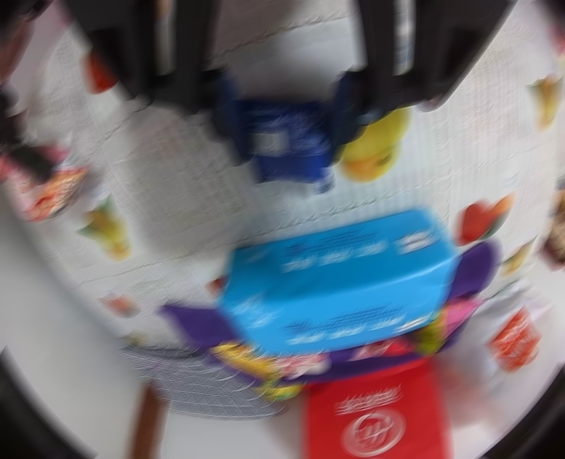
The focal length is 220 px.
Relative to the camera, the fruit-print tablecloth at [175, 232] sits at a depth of 6.5 inches.
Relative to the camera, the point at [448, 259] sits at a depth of 4.0 inches.
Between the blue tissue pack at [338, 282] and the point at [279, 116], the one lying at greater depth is the blue tissue pack at [338, 282].
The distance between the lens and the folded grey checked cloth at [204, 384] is 13.8 inches.
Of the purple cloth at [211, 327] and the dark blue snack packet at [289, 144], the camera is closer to the dark blue snack packet.
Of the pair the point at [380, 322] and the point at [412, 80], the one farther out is the point at [380, 322].
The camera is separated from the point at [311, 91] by 3.9 inches.
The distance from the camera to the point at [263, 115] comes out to 3.7 inches.
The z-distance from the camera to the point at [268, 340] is 5.7 inches.
